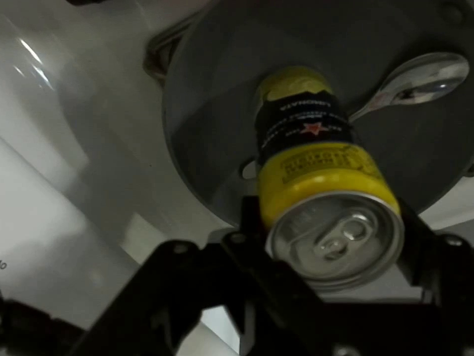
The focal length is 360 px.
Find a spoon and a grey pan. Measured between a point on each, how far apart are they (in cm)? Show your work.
Spoon: pixel (425, 82), depth ~ 23.7 cm
Grey pan: pixel (421, 145), depth ~ 26.7 cm
Difference in the image plane ~ 4.0 cm
Depth difference = 26.7 - 23.7 = 3.0 cm
Total distance = sqrt(difference in the image plane**2 + depth difference**2) = sqrt(4.0**2 + 3.0**2) = 5.0 cm
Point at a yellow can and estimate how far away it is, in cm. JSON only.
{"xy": [316, 145], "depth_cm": 15.0}
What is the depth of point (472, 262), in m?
0.106
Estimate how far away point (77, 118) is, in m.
0.298
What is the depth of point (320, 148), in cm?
14.8
